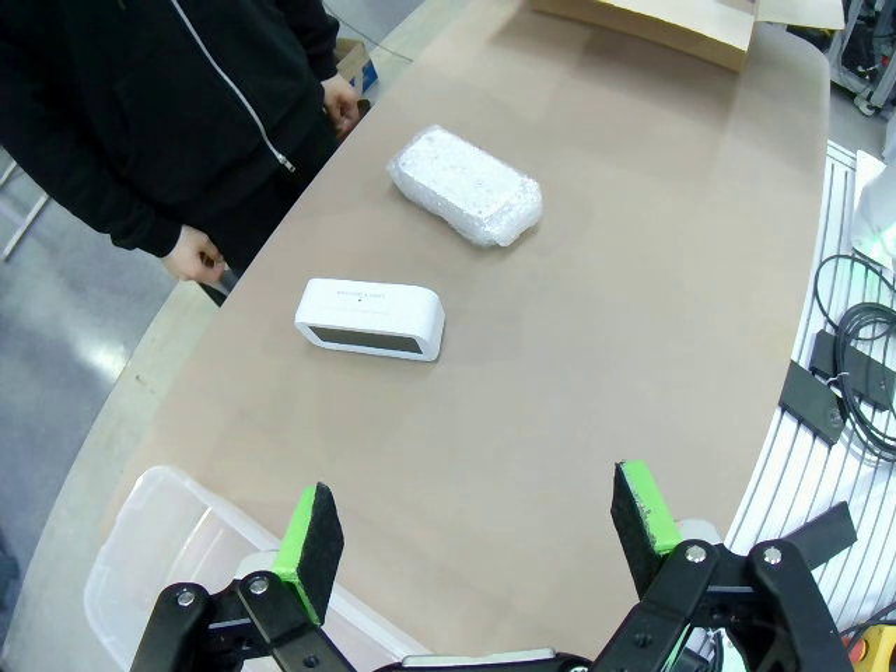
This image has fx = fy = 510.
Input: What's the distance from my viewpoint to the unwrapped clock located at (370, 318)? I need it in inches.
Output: 17.7 inches
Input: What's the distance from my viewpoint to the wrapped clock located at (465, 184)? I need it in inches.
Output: 20.0 inches
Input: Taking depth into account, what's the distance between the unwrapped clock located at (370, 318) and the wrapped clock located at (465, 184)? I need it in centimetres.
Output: 17.7 centimetres
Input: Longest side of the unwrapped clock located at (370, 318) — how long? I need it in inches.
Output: 5.5 inches
